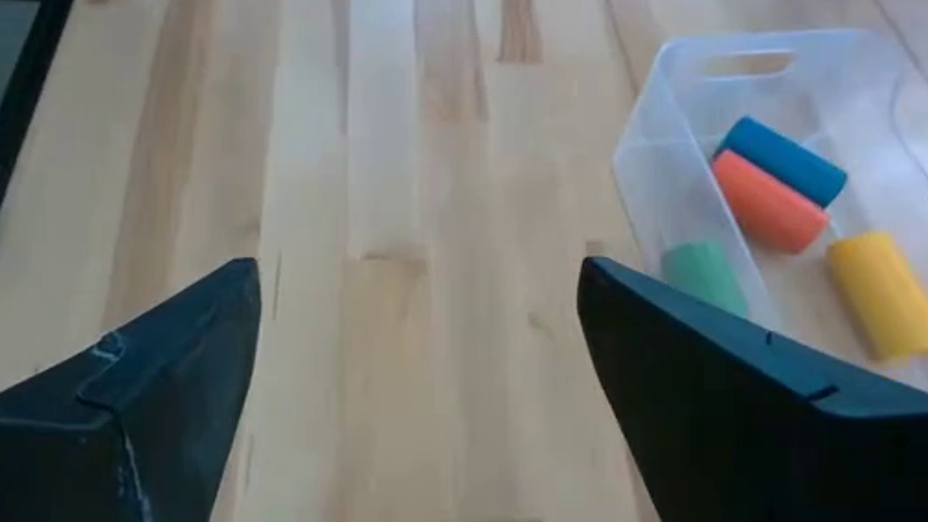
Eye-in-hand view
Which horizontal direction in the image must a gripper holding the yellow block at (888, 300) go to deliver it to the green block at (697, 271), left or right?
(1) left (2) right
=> 1
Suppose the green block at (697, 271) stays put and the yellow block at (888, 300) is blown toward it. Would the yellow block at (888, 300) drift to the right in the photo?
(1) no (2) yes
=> 1
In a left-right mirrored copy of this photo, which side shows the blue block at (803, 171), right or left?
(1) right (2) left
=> 2
